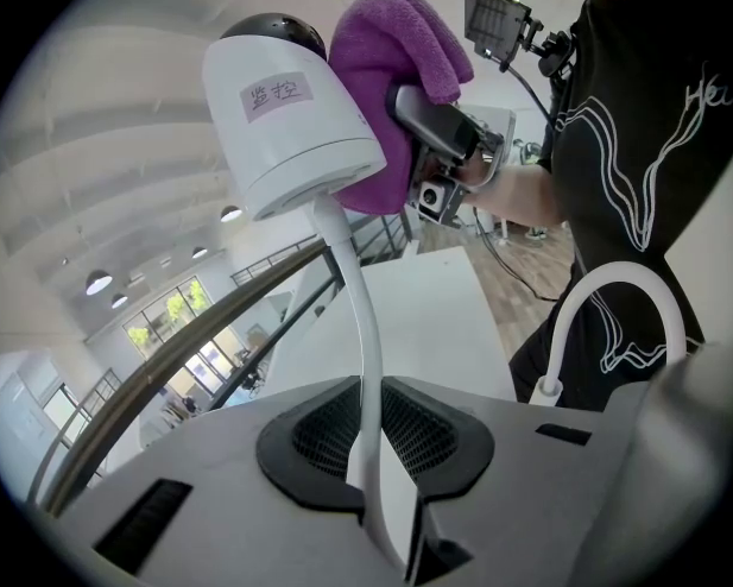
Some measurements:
Need to know how much deeper the surface at (235, 266) is than the surface at (415, 222). Tell me briefly. -> By about 1.45 metres.
Find out if the surface at (526, 323) is farther than 2 metres from the camera
Write 1 for yes and 0 for no. -> 0
depth of the surface at (362, 239)
Answer in a sentence. -> I'd say 4.86 metres.
closest to cam between the surface at (257, 321) and the surface at (231, 233)? Answer in a sentence. -> The surface at (231, 233) is nearer the lens.
